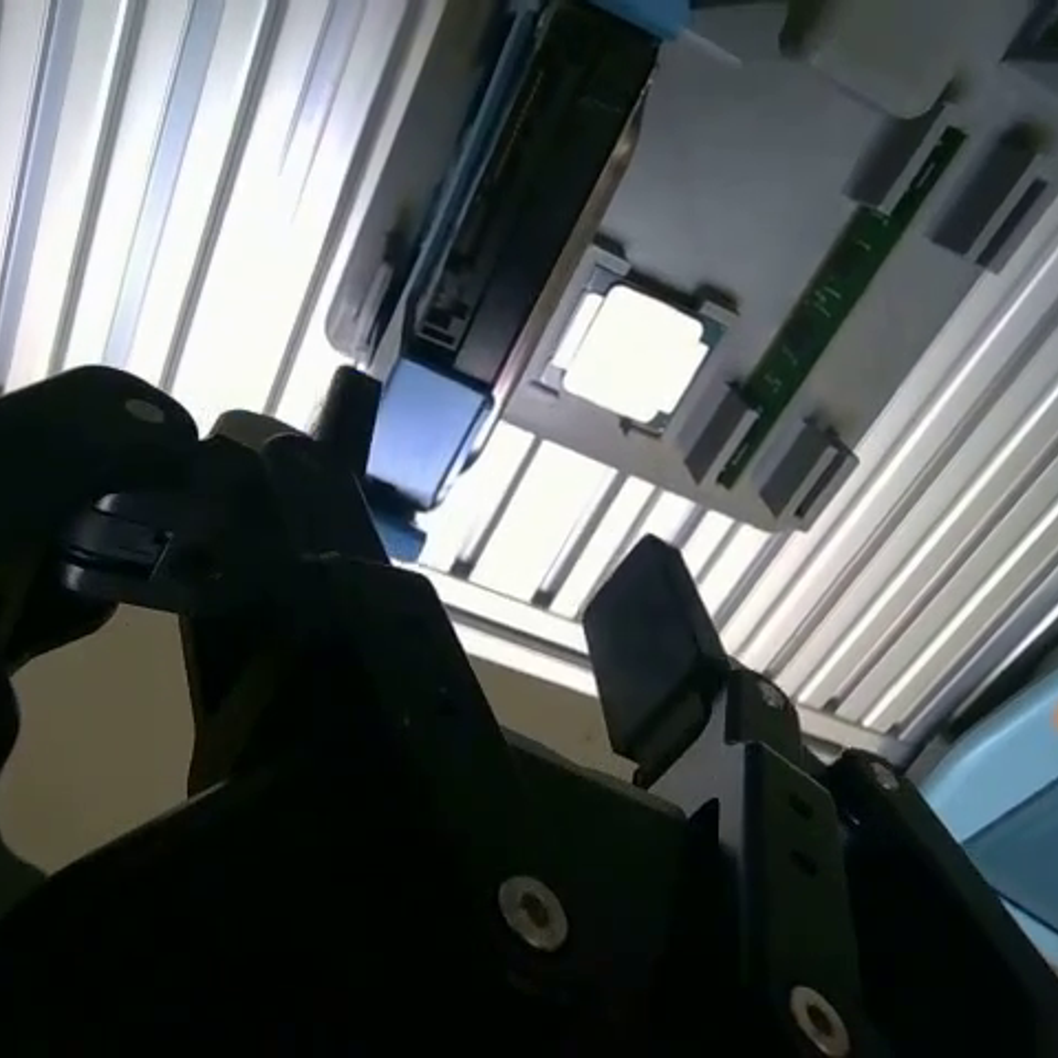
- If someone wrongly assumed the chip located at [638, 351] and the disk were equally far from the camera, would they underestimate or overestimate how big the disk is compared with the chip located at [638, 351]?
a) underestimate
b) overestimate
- b) overestimate
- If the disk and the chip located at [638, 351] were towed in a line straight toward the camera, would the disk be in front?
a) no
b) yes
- b) yes
